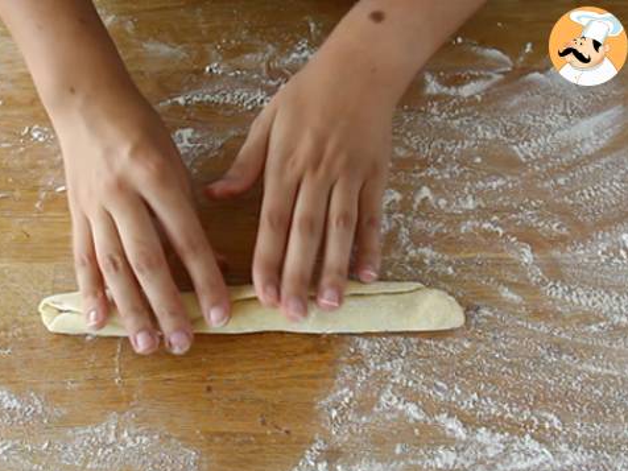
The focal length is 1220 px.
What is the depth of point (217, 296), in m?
0.79
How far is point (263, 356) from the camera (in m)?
0.80
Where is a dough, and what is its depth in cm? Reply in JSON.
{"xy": [260, 318], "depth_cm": 80.1}
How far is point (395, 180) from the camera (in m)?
0.85
